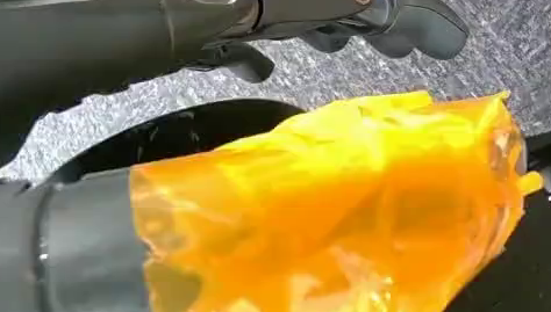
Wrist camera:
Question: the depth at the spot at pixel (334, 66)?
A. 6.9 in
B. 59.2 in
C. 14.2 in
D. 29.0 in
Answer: D.

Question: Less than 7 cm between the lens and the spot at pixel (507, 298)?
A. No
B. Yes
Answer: A.

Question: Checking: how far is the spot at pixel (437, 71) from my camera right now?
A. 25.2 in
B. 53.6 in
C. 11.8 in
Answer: A.

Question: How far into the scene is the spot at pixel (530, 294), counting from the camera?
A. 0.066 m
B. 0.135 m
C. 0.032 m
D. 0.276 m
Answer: B.

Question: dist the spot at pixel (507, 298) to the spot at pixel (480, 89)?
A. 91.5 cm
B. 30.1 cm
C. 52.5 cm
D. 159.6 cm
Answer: C.

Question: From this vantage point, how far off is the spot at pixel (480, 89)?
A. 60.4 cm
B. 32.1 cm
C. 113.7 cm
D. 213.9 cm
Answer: A.

